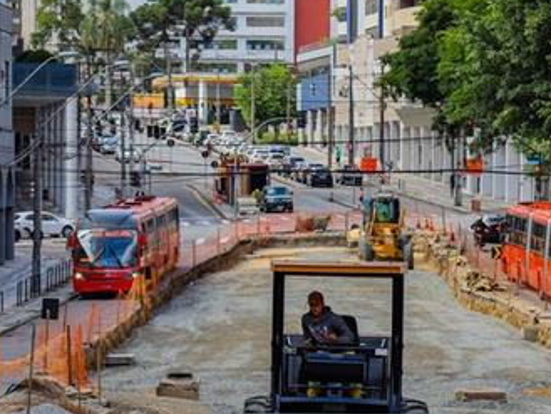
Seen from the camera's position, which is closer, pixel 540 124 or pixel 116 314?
pixel 116 314

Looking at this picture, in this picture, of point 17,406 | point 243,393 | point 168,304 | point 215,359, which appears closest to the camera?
point 17,406

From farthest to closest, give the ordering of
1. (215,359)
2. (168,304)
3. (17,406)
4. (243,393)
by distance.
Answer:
(168,304), (215,359), (243,393), (17,406)

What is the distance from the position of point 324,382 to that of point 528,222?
52383 mm

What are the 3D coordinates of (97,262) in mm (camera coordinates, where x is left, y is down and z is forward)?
(6072, 1892, 72410)

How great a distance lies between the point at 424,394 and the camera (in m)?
46.6

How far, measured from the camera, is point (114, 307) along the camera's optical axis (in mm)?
67419

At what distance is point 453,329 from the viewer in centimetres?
6432

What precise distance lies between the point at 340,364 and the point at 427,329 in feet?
133

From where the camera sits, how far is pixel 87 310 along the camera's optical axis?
2633 inches

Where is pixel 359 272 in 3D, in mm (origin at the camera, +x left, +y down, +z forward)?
(-951, 742, 23973)

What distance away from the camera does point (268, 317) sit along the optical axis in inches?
2691

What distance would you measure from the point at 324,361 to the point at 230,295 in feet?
176

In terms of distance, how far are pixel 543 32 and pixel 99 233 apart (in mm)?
17751

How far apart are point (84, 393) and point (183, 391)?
5.58m

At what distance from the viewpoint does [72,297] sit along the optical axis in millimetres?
73223

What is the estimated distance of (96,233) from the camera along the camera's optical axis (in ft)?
239

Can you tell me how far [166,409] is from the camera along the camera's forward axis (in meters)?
40.8

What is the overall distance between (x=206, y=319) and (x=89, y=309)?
374cm

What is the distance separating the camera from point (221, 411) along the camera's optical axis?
140 ft

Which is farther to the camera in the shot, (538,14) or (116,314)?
(538,14)

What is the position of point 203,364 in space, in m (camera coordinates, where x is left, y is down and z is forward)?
(1.84, 4.01, 53.81)

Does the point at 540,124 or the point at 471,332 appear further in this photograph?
the point at 540,124
